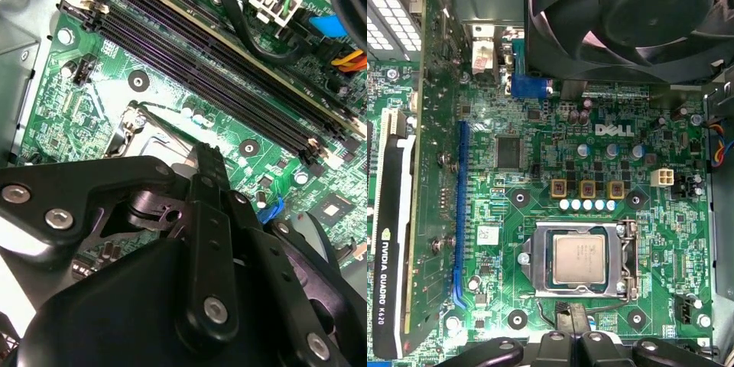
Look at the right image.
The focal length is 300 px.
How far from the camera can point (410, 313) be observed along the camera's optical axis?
113mm

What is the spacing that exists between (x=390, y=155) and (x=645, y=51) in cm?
12.3

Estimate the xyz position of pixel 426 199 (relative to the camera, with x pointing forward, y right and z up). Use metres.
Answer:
(0.128, -0.053, -0.007)

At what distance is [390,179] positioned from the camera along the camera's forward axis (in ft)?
0.39

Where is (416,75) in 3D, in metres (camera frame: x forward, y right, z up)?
(0.197, -0.088, 0.071)

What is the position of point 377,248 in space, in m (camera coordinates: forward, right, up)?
(0.116, -0.067, -0.025)

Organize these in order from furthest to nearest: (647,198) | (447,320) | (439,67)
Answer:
(647,198), (447,320), (439,67)

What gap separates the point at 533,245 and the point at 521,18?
0.423 feet

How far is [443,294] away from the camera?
0.506ft

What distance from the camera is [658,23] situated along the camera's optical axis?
108 mm

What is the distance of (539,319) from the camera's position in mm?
184

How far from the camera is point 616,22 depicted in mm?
107

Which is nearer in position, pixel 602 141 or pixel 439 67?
pixel 439 67

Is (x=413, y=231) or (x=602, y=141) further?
(x=602, y=141)

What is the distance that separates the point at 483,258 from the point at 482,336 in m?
0.05

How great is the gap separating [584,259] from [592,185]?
0.152 ft

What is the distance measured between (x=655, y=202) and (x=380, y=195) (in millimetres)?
159

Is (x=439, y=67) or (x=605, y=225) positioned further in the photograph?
(x=605, y=225)

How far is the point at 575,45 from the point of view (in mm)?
134

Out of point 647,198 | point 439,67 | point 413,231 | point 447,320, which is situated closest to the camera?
point 413,231

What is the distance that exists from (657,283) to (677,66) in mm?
130

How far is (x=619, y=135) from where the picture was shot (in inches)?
7.98

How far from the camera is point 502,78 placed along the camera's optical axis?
0.660ft
